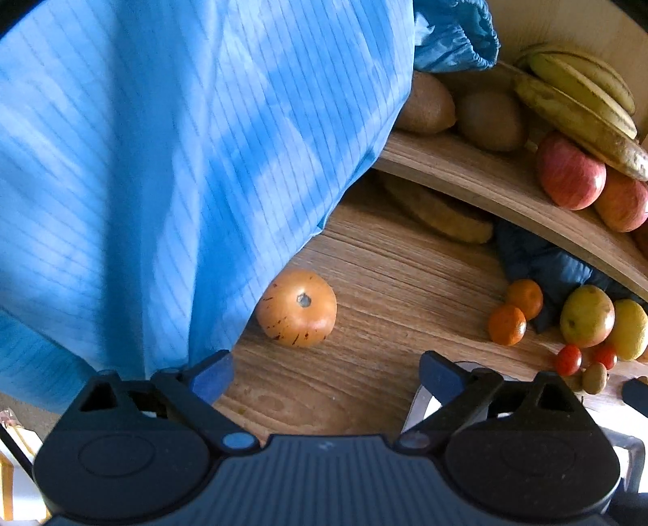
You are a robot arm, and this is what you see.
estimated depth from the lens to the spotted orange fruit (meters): 0.156
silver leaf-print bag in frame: no
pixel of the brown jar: brown jar not found
